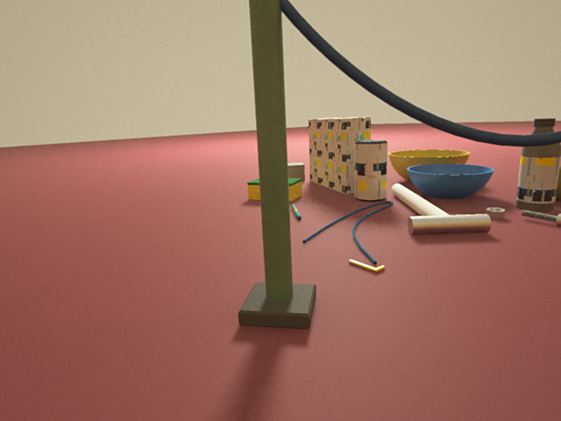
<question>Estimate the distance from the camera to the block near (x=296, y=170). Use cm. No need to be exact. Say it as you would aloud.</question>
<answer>One hundred five centimetres</answer>
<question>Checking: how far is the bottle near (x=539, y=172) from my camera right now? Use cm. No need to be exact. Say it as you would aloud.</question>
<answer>Sixty-four centimetres</answer>
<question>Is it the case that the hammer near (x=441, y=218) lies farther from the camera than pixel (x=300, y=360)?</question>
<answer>Yes</answer>
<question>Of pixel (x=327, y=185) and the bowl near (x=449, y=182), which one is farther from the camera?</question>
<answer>Pixel (x=327, y=185)</answer>
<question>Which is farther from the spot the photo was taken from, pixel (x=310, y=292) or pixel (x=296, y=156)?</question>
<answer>Pixel (x=296, y=156)</answer>
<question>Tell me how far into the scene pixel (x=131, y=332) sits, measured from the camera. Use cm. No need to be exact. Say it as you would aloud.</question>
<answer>Thirty-three centimetres</answer>
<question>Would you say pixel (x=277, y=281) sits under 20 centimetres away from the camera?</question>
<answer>No</answer>
